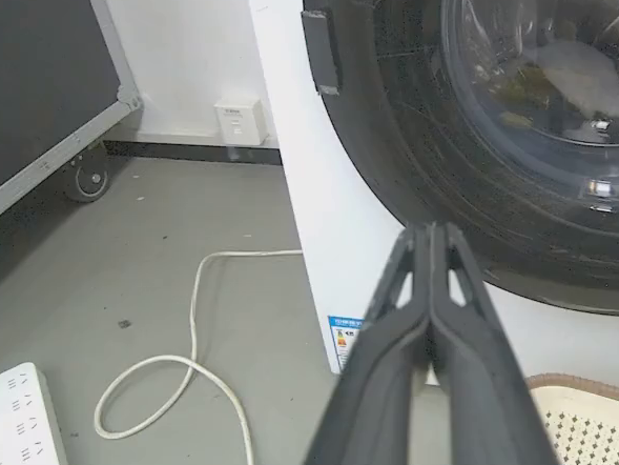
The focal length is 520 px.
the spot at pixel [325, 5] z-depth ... 37 cm
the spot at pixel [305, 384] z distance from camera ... 74 cm
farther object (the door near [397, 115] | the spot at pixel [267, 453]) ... the spot at pixel [267, 453]
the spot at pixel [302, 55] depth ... 42 cm
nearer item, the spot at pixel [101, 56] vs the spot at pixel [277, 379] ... the spot at pixel [277, 379]
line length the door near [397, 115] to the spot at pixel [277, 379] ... 48 cm
